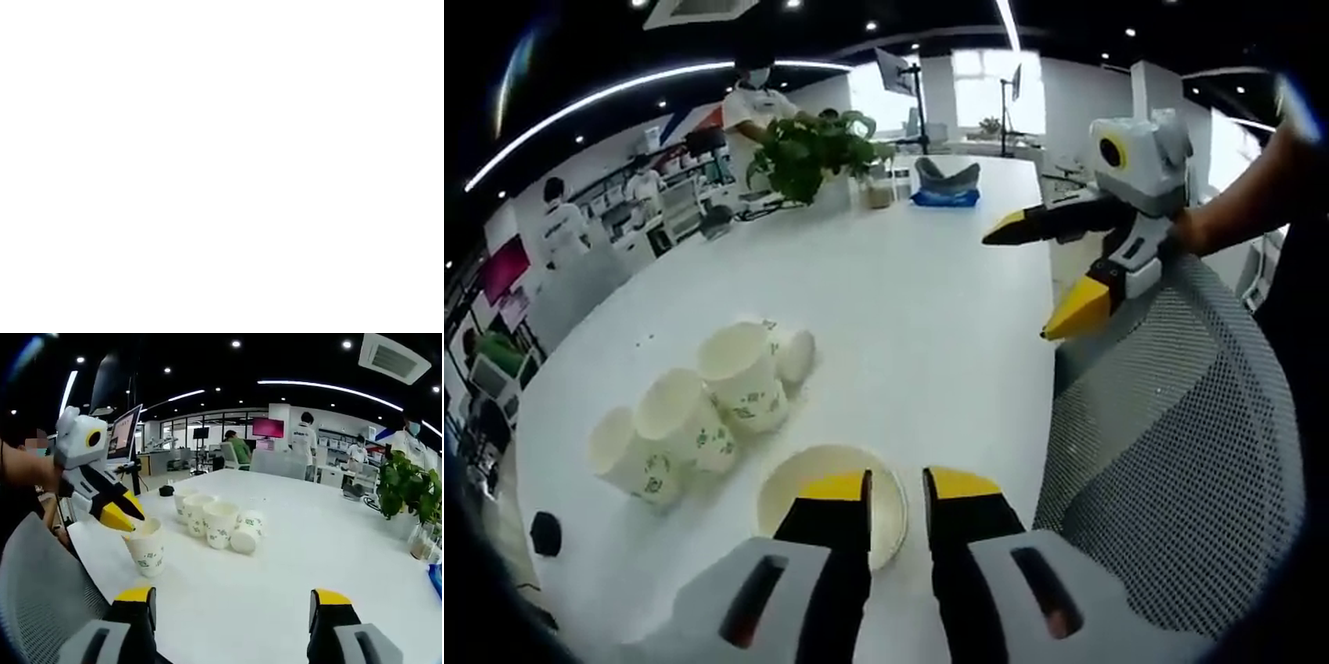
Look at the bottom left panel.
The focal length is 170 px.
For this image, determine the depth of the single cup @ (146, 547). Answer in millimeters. roughly 226 millimeters
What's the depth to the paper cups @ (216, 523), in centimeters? roughly 31.3 centimeters
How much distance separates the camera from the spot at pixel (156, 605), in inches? roughly 7.6 inches
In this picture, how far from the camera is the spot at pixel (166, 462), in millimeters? roughly 5118 millimeters
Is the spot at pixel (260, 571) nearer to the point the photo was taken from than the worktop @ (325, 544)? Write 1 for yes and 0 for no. 1
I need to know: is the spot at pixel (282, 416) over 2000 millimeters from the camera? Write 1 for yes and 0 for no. 1
